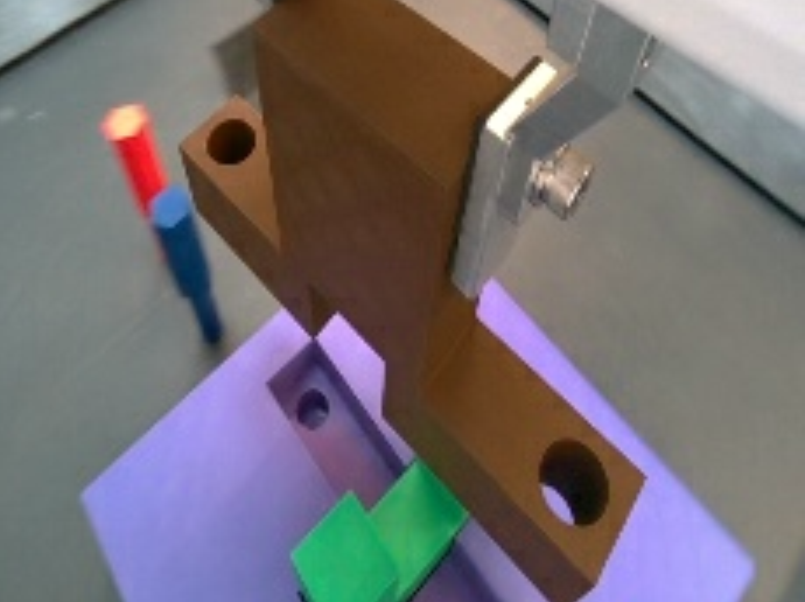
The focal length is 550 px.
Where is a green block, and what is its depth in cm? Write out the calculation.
Position in the image: (348, 582)
Edges: (308, 601), (388, 557)
Size in pixels = √((388 - 308)² + (601 - 557)²) = 91 px
Physical size ≈ 3.2 cm
Depth = focal length × physical size / size in pixels = 550 × 3.2 / 91 = 19.3 cm
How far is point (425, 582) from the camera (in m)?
0.273
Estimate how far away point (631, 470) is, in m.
0.163
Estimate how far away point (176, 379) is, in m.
0.360
